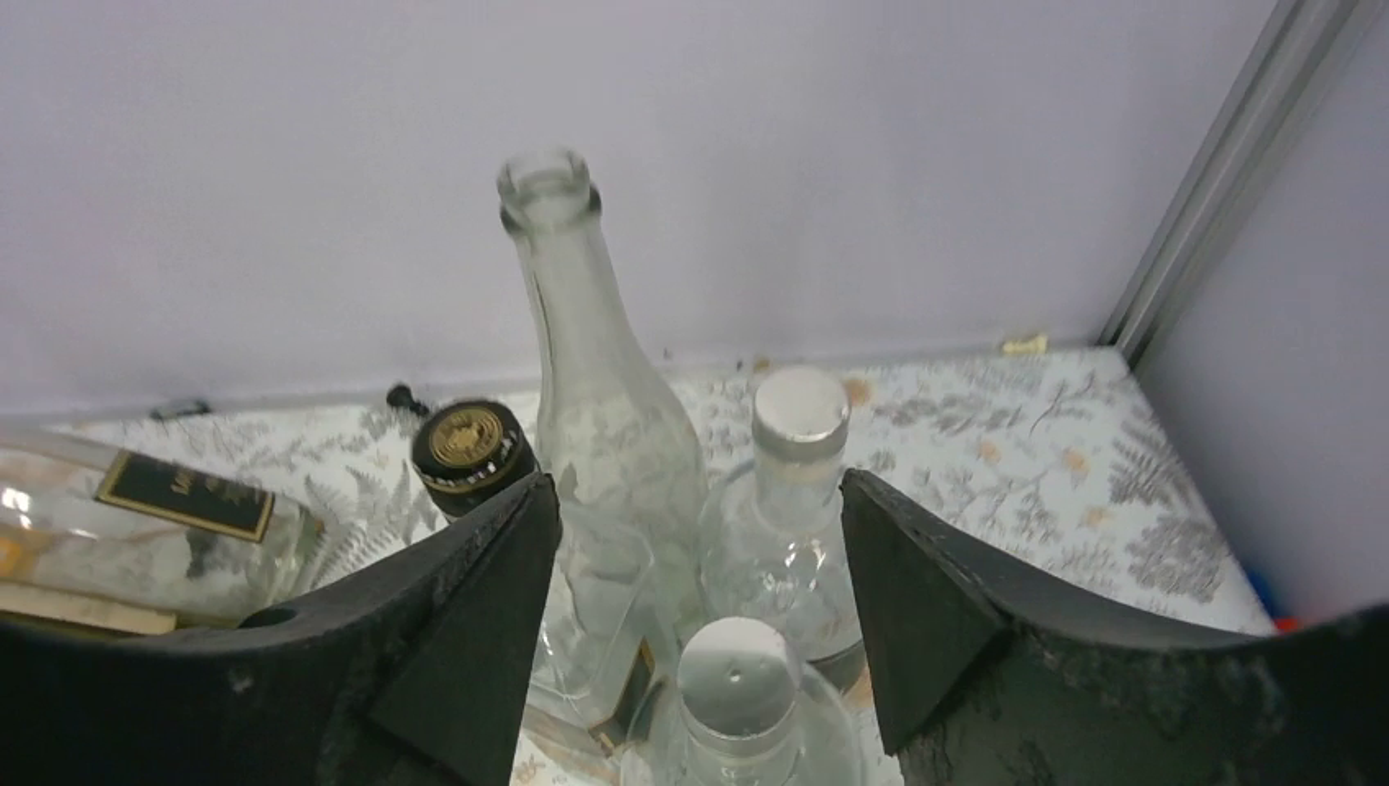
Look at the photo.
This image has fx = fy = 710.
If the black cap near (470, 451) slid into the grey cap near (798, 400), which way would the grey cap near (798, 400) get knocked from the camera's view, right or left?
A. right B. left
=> A
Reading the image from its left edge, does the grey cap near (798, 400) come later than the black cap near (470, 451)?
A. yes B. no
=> A
